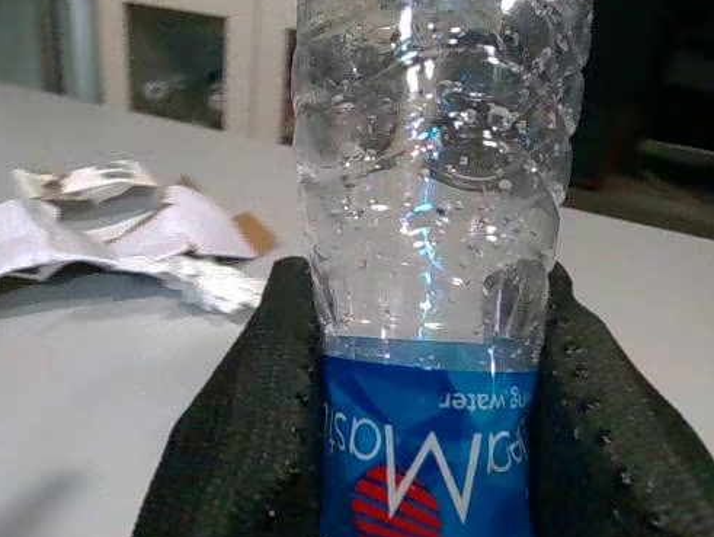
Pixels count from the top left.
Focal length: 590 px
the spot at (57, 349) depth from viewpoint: 34.6 centimeters
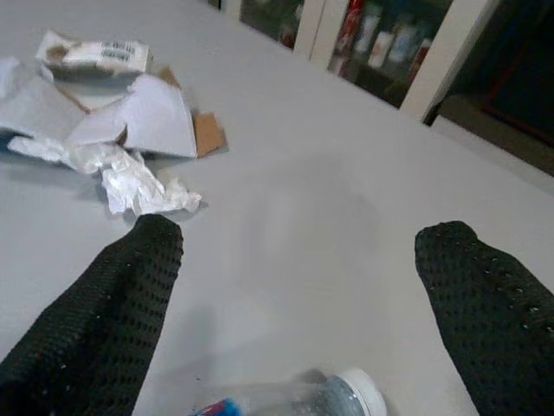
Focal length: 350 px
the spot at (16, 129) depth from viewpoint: 25.4 centimeters
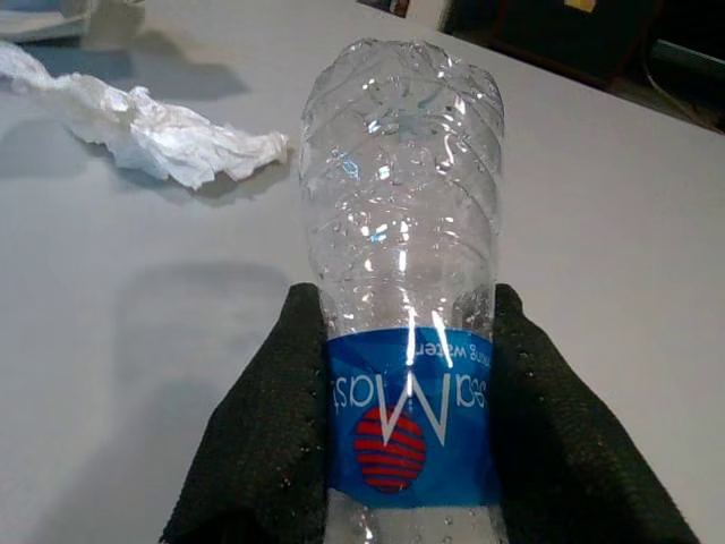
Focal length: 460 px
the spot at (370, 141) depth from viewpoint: 9.1 centimeters
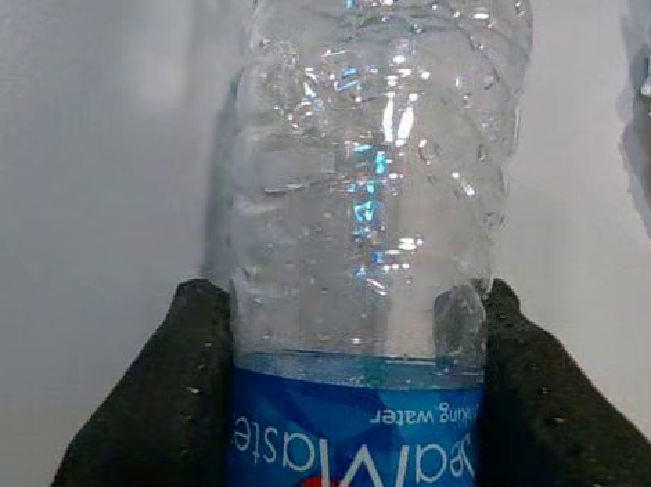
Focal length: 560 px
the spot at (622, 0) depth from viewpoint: 18.3 centimeters
